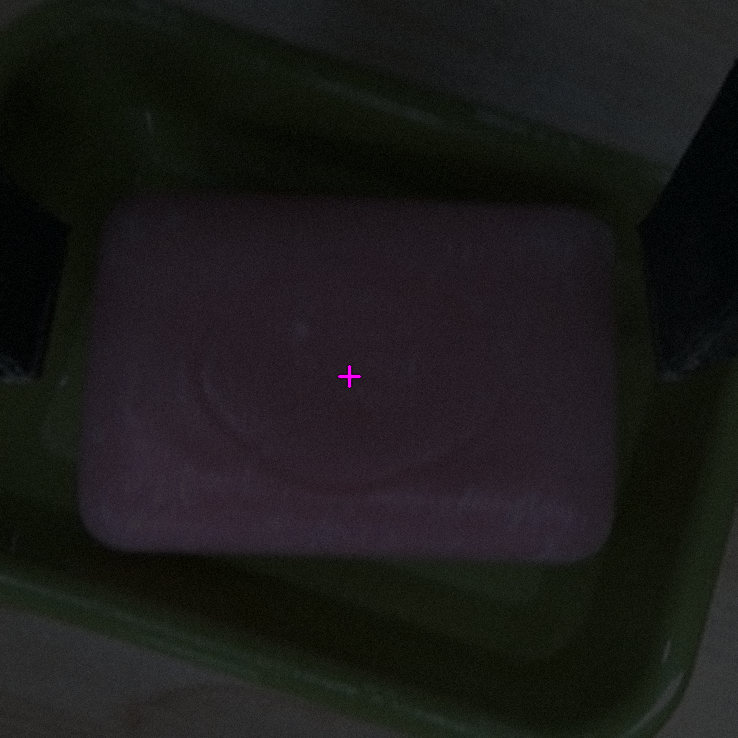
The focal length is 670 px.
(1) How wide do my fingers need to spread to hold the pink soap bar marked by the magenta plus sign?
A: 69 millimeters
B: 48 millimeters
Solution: B: 48 millimeters
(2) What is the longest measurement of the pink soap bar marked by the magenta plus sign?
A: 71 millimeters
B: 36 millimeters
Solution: A: 71 millimeters
